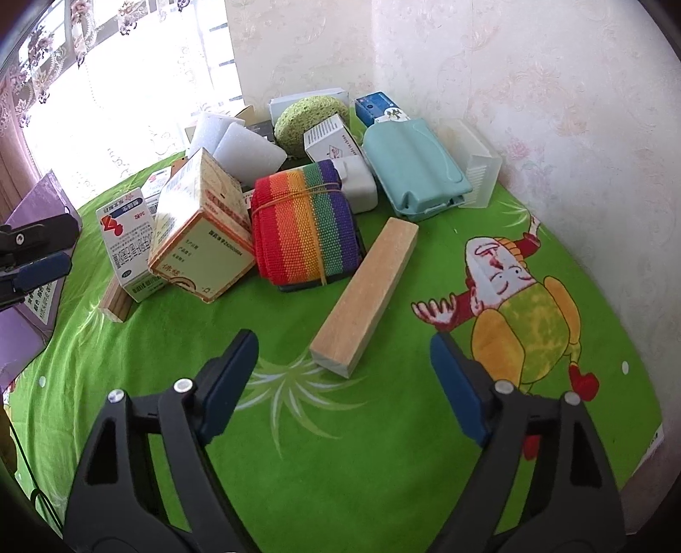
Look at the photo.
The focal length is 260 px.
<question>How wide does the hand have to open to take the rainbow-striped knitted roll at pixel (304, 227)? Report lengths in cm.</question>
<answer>roughly 5.6 cm</answer>
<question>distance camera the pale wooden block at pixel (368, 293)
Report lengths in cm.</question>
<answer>roughly 12.8 cm</answer>
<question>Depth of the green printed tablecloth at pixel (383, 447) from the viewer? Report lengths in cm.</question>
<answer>roughly 9.5 cm</answer>
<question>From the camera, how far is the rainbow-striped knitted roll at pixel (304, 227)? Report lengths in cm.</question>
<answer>roughly 13.7 cm</answer>
